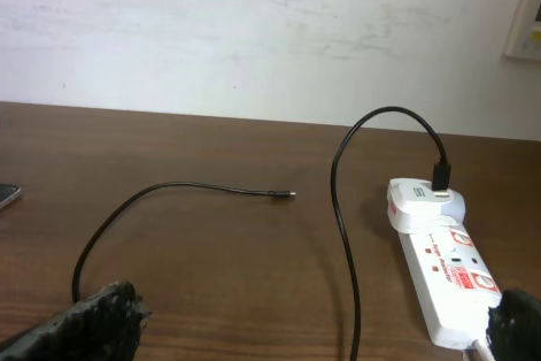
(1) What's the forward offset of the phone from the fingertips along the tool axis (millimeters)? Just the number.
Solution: 268
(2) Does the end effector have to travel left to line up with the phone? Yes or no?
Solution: Yes
